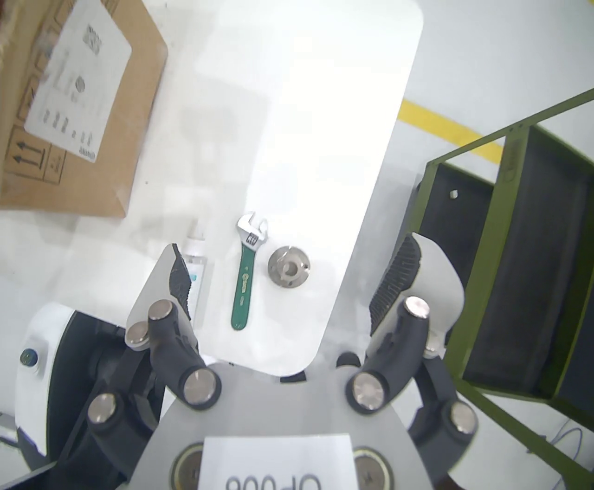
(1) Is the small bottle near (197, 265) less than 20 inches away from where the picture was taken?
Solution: yes
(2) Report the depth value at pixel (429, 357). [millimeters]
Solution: roughly 78 millimeters
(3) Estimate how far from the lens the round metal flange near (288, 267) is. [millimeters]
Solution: roughly 284 millimeters
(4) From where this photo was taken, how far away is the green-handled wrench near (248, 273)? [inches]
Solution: roughly 11.4 inches
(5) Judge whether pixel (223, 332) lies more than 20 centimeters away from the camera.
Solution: yes
